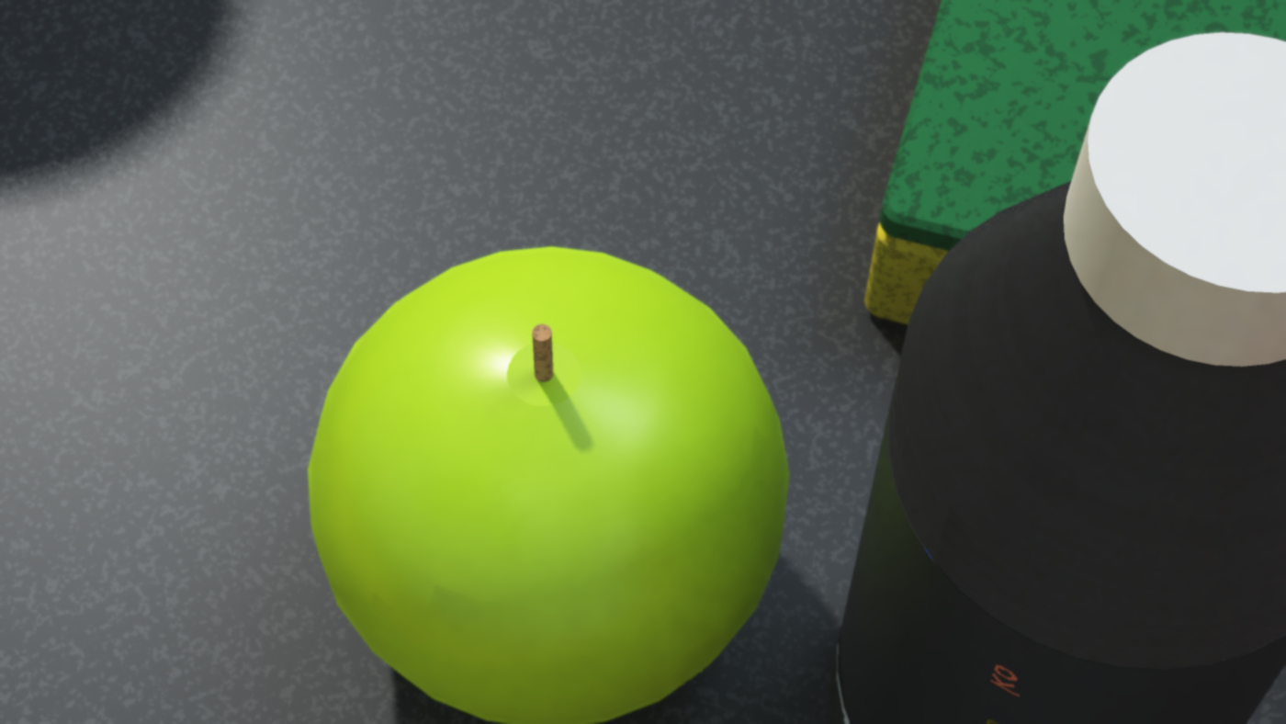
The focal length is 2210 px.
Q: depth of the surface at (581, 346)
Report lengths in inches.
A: 11.3 inches, roughly.
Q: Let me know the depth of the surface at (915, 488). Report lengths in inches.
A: Maybe 9.6 inches.
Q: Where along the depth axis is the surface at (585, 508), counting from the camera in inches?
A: 11.0 inches.
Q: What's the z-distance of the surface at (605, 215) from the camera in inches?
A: Roughly 14.6 inches.
